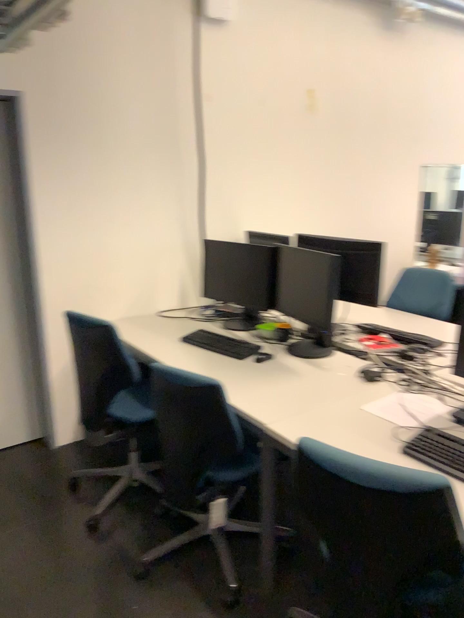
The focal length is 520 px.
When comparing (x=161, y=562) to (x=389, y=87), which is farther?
(x=389, y=87)

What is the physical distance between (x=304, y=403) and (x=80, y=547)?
1.20 m

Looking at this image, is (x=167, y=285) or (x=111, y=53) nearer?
(x=111, y=53)

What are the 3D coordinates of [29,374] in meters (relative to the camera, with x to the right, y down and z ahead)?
(-1.23, 0.44, 3.15)

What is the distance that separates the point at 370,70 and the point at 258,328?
7.88ft

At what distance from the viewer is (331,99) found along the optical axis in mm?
3807

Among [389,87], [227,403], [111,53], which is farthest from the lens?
[389,87]

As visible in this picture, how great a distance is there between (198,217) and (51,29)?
134cm

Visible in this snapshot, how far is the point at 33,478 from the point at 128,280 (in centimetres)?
124

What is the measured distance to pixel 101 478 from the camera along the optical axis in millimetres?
2766

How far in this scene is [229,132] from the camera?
3.38 m

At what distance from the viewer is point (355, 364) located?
242cm

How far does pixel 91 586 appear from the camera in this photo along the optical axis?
2.06 m

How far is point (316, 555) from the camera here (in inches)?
86.6

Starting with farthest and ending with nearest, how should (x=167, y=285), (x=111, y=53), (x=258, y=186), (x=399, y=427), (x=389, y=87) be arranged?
(x=389, y=87) → (x=258, y=186) → (x=167, y=285) → (x=111, y=53) → (x=399, y=427)

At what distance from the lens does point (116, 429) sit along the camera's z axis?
8.36 feet

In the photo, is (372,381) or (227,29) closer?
(372,381)

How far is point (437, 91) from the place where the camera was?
14.7 ft

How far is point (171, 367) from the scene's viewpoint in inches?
93.2

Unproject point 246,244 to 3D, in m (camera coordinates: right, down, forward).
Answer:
(0.09, -0.35, 3.06)

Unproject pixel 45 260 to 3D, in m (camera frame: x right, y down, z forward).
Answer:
(-1.04, -0.23, 2.88)

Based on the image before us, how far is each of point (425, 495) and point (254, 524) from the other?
1.41 m

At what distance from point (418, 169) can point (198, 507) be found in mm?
3555
